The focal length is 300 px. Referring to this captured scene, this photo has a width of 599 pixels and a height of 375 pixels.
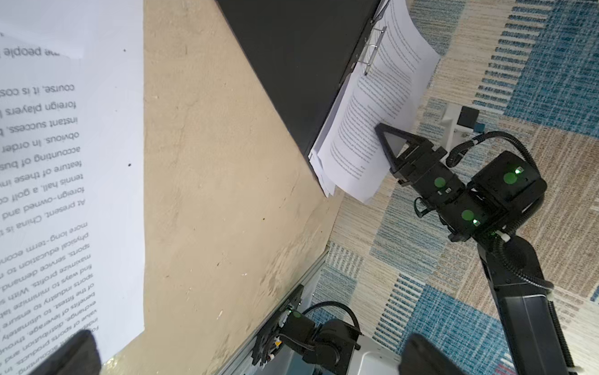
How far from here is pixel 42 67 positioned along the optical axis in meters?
0.099

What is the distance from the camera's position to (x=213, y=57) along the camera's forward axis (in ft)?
0.593

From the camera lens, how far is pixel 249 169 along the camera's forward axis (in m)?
0.276

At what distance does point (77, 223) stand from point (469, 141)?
1.772ft

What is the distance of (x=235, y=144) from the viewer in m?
0.239

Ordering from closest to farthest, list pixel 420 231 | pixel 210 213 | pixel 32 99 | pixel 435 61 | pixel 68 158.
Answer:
pixel 32 99
pixel 68 158
pixel 210 213
pixel 435 61
pixel 420 231

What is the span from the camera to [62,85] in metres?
0.108

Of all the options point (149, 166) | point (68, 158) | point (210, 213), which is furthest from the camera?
point (210, 213)

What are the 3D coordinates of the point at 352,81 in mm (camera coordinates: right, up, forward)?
(71, 145, 449)

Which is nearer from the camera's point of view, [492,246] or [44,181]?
[44,181]

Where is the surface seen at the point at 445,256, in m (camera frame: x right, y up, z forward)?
(0.340, -0.154, 0.788)

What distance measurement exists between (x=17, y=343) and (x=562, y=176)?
868 mm

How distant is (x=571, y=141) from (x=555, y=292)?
0.957 feet

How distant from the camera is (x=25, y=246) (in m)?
0.116

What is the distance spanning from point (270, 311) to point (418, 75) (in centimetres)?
49.5

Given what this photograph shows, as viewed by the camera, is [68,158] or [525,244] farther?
[525,244]

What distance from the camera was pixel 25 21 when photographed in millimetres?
90

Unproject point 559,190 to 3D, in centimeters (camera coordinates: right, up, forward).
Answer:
(51.7, -0.5, 69.6)

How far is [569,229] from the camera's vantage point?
2.290ft

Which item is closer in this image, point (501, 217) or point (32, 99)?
point (32, 99)

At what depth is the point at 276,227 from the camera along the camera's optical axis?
1.319 ft

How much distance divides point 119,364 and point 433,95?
771 mm

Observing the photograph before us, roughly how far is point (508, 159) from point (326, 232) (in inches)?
14.82
